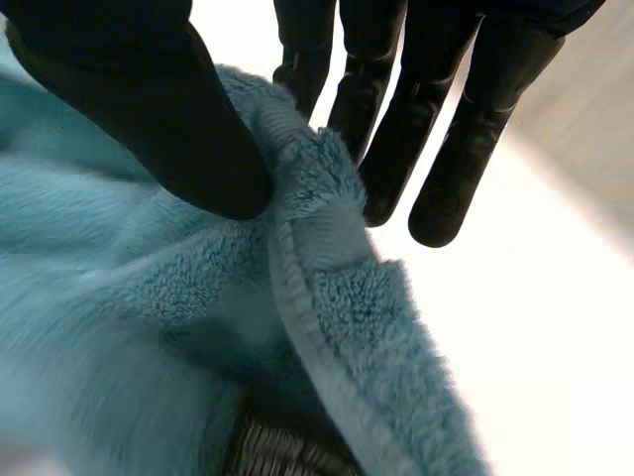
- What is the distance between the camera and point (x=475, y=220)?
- 44.8 cm, roughly.
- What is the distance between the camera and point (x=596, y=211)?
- 57.2 cm, roughly.
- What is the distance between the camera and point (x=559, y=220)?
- 51.1 cm, roughly.
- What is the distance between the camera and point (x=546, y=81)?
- 56.7 cm, roughly.
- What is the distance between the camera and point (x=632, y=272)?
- 50.2 cm, roughly.
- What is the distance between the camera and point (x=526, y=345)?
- 37.0 cm, roughly.
